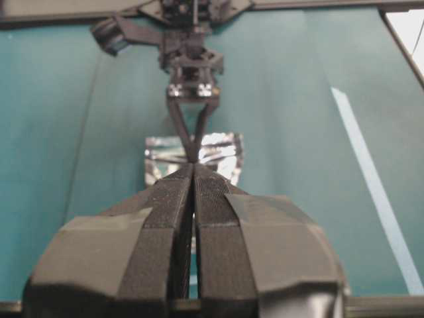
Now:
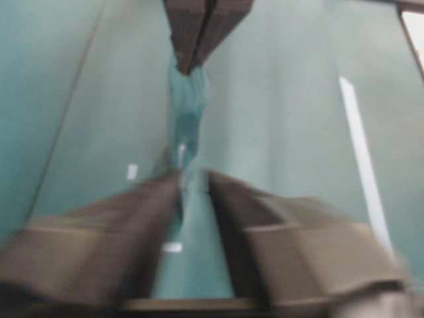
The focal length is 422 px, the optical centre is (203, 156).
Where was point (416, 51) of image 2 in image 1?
[404, 47]
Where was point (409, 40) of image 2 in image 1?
[395, 38]
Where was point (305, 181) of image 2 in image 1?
[311, 194]
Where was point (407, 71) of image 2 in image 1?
[398, 69]
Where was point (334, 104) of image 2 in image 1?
[330, 114]
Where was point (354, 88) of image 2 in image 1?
[347, 95]
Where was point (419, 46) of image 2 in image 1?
[406, 42]
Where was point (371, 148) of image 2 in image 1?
[373, 151]
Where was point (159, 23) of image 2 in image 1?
[152, 69]
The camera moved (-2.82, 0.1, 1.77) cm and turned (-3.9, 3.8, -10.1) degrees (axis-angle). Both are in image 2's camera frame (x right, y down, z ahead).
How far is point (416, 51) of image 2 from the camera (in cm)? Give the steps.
Same point in image 1: (404, 47)
Lens distortion: small
With the camera's turn undone = (404, 47) rotated by (3.9, -3.8, 10.1) degrees = (392, 54)
Disparity in x = 392 - 416 = -24 px
Pixels from centre = 392 - 203 = 189 px
Depth = (focal length · move right - pixels from centre · move ahead) / disparity = (422 · (-2.82) - 189 · 1.77) / (-24) = (-1190.04 - 334.53) / (-24) = -1524.57 / (-24) = 63.5 cm
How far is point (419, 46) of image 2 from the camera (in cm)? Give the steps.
Same point in image 1: (406, 42)
Lens distortion: small
With the camera's turn undone = (406, 42) rotated by (3.9, -3.8, 10.1) degrees = (395, 50)
Disparity in x = 395 - 419 = -24 px
Pixels from centre = 395 - 203 = 192 px
Depth = (focal length · move right - pixels from centre · move ahead) / disparity = (422 · (-2.82) - 192 · 1.77) / (-24) = (-1190.04 - 339.84) / (-24) = -1529.88 / (-24) = 63.7 cm
